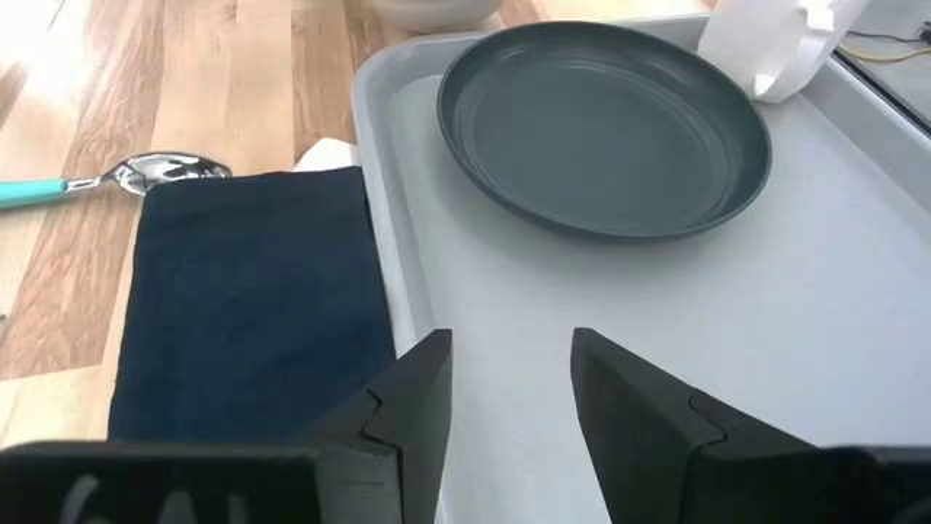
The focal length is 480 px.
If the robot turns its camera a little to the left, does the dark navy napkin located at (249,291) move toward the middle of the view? yes
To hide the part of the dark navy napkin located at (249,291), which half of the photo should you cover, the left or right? left
